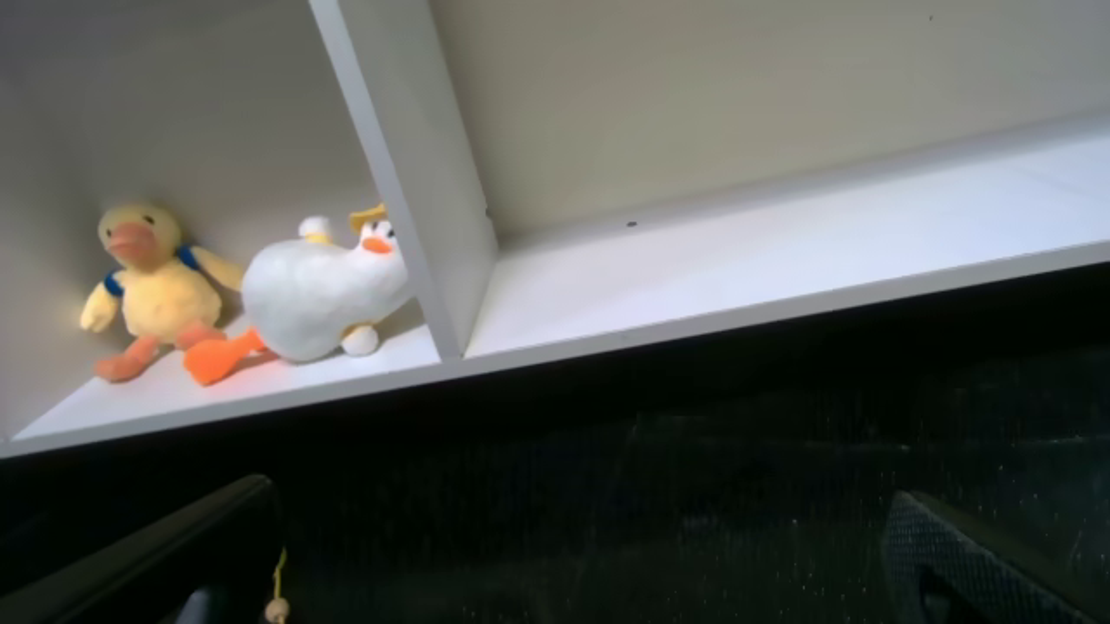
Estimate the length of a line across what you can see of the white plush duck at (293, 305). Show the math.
Real span: about 7.4 cm
Edges: (282, 242), (304, 360)
Span in pixels = sqrt((304 - 282)^2 + (360 - 242)^2) = 120 px
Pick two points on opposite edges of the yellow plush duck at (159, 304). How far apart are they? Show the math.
Real span: about 11.1 cm
Edges: (147, 365), (176, 223)
Span in pixels = sqrt((176 - 147)^2 + (365 - 223)^2) = 145 px
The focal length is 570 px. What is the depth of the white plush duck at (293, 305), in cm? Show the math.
Distance = focal length * real span / span in pixels = 570 * 7.4 / 120 = 35.1 cm
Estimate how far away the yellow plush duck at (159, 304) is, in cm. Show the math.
Distance = focal length * real span / span in pixels = 570 * 11.1 / 145 = 43.6 cm
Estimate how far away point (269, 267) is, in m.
0.34
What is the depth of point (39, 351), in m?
0.39
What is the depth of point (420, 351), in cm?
33.7
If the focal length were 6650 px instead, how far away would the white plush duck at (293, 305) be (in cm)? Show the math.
Distance = focal length * real span / span in pixels = 6650 * 7.4 / 120 = 410.1 cm
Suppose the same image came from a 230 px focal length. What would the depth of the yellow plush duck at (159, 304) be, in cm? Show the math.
Distance = focal length * real span / span in pixels = 230 * 11.1 / 145 = 17.6 cm
